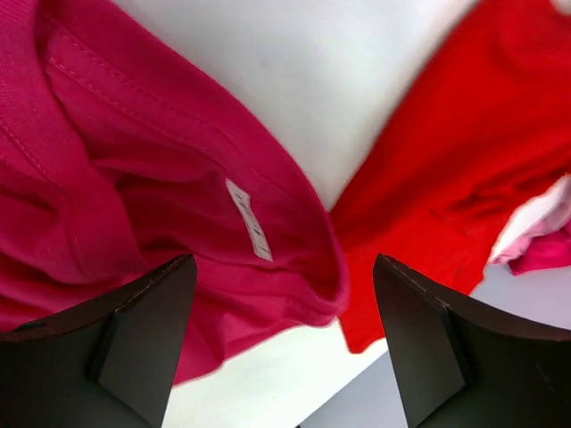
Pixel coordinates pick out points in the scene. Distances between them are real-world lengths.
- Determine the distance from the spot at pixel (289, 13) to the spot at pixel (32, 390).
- roughly 12.5 cm
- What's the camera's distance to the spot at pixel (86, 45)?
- roughly 10.2 cm
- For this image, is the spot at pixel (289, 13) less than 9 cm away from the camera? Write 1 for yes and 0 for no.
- 0
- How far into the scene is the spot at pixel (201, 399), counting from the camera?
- roughly 29.1 cm
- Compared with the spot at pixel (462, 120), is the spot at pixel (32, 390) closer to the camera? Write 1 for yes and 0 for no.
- 1
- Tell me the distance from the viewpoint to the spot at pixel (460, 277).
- roughly 34.9 cm
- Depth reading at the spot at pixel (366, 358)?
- roughly 40.0 cm
